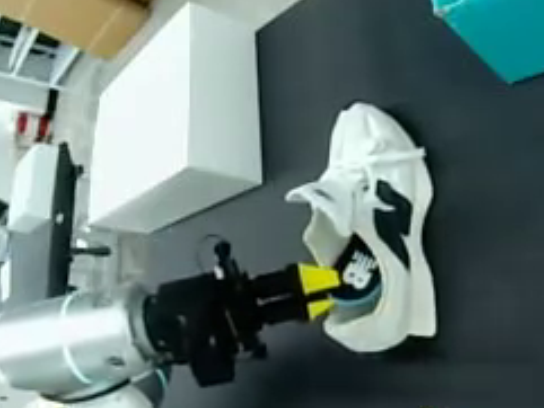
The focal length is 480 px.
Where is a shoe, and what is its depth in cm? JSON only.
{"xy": [371, 194], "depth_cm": 48.3}
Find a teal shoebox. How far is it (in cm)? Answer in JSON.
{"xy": [542, 3], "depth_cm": 29.8}
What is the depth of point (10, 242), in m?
2.276
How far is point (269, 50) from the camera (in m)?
0.762
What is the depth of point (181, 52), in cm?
70.1
